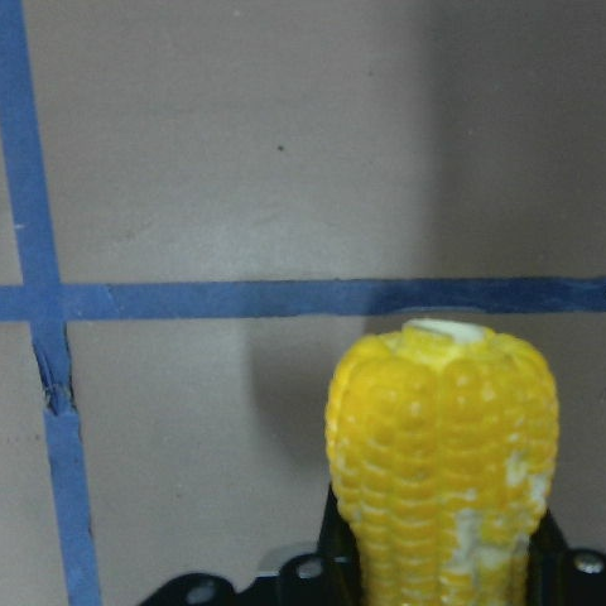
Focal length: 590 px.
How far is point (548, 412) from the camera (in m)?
0.117
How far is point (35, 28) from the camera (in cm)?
14.2
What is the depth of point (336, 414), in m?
0.120
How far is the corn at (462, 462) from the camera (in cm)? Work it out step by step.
Physical size: about 4.5 cm
Endpoints: (330, 462), (553, 462)
Apparent size = 553 - 330 = 223 px
Distance = focal length * physical size / apparent size = 590 * 4.5 / 223 = 11.9 cm
